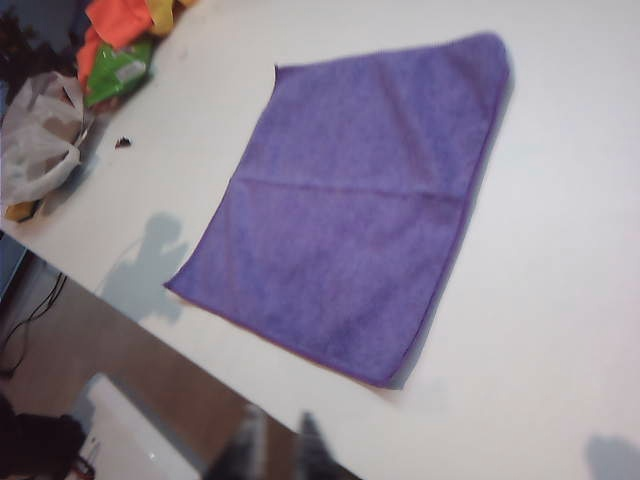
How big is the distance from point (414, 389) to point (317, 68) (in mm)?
368

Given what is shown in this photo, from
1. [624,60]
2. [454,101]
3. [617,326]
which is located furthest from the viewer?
[454,101]

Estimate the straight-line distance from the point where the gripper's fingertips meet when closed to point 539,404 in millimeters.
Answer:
213

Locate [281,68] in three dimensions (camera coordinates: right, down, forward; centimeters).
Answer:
(-5.4, -20.6, 55.3)

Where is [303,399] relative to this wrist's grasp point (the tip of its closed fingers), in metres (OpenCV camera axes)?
(-0.008, 0.086, 0.254)

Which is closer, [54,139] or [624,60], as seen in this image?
[624,60]

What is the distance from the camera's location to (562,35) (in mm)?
344

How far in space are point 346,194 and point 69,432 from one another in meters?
0.391

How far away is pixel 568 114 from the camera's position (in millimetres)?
315

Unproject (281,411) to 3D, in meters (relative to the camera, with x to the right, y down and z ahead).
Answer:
(-0.035, 0.136, 0.358)

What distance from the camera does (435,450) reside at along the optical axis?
27.9cm

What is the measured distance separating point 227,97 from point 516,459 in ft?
1.748

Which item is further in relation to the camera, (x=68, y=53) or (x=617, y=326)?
(x=68, y=53)

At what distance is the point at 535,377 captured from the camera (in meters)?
0.262

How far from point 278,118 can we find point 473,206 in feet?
0.892

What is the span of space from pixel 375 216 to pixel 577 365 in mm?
183

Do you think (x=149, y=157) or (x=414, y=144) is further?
(x=149, y=157)

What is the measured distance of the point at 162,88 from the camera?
754 mm

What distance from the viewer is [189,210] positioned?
1.825 feet

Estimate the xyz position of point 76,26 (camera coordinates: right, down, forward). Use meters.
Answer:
(-0.504, -0.429, 0.922)

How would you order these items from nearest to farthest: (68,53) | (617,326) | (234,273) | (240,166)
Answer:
(617,326) → (234,273) → (240,166) → (68,53)

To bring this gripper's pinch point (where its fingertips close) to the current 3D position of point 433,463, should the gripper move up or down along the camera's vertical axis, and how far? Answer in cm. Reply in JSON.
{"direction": "down", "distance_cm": 9.9}

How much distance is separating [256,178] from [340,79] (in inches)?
5.44

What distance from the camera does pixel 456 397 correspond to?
0.284 m

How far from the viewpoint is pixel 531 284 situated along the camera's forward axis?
0.933ft

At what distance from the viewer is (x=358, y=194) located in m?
0.401

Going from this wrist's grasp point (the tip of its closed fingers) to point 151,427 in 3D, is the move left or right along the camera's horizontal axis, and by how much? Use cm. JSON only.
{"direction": "left", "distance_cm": 16.4}
